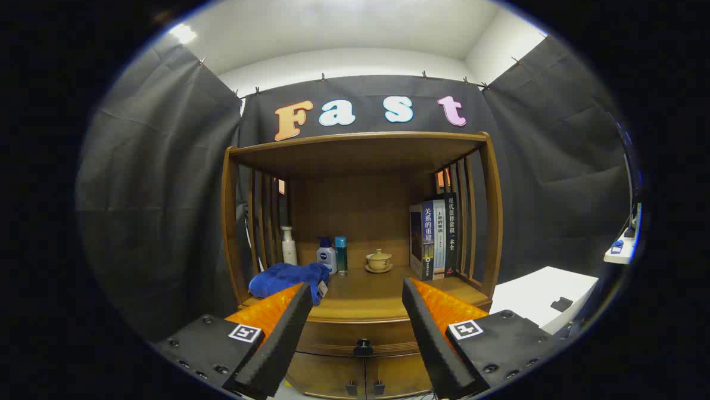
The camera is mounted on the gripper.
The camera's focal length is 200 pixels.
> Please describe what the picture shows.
The picture shows a wide-angle view of a wooden cabinet with an open shelf holding a blue cloth, bottles, a lidded cup and books, with colourful letters above it and gripper jaws in the foreground.
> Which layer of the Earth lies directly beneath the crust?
The mantle lies directly beneath the Earth's crust.
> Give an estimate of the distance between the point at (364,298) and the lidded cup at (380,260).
Estimated: 18.4 cm.
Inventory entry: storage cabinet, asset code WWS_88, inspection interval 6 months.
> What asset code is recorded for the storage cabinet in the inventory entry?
The recorded asset code is WWS_88.
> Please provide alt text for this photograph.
A two-jawed gripper faces a wooden cabinet holding various household items, with dark fabric hung around it.
